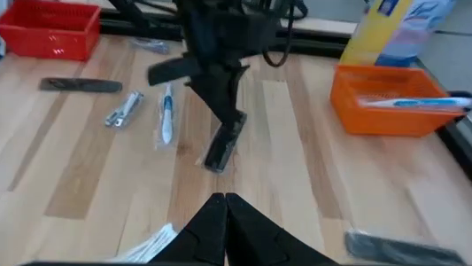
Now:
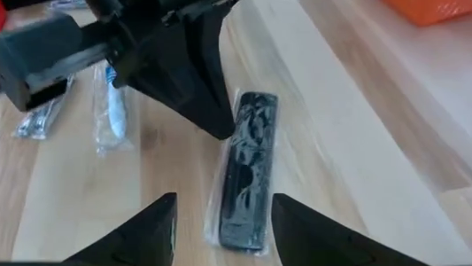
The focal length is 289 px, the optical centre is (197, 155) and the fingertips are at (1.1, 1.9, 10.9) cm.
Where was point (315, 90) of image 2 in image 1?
[280, 150]
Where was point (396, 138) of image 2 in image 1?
[313, 189]
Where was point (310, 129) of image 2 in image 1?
[270, 169]
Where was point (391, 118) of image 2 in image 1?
[315, 179]
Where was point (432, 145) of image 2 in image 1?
[328, 196]
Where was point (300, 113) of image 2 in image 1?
[268, 159]
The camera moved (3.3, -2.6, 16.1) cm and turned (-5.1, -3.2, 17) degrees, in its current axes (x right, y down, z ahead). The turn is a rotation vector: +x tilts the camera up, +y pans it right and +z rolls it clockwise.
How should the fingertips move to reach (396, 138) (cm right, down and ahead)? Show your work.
In image 1: (313, 189)
Lens distortion: small
Without the rotation = (313, 189) rotated by (5.1, 3.2, -17) degrees = (333, 125)
Shift in x = 333 - 396 = -63 px
Pixels from centre = 333 - 197 = 136 px
Depth = (focal length * move right - pixels from centre * move ahead) / shift = (289 * 3.3 - 136 * 16.1) / (-63) = (953.7 - 2189.6) / (-63) = -1235.9 / (-63) = 19.6 cm
Right of the camera = (x - centre x) * depth / focal length = (396 - 197) * 19.6 / 289 = 13.5 cm
Down from the camera = (y - centre y) * depth / focal length = (138 - 155) * 19.6 / 289 = -1.2 cm
Offset = (right, down, depth) - fingertips = (13.5, -1.2, 19.6) - (1.1, 1.9, 10.9) = (12.4, -3.1, 8.7) cm
Would closing now pinch that exact spot? no
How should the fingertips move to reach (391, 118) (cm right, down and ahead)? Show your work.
In image 1: (315, 179)
Lens distortion: small
Without the rotation = (315, 179) rotated by (5.1, 3.2, -17) degrees = (332, 115)
Shift in x = 332 - 391 = -59 px
Pixels from centre = 332 - 197 = 135 px
Depth = (focal length * move right - pixels from centre * move ahead) / shift = (289 * 3.3 - 135 * 16.1) / (-59) = (953.7 - 2173.5) / (-59) = -1219.8 / (-59) = 20.7 cm
Right of the camera: about 14.1 cm
Down from the camera: about -2.7 cm
Offset = (right, down, depth) - fingertips = (14.1, -2.7, 20.7) - (1.1, 1.9, 10.9) = (13.0, -4.6, 9.8) cm
Would closing now pinch that exact spot? no
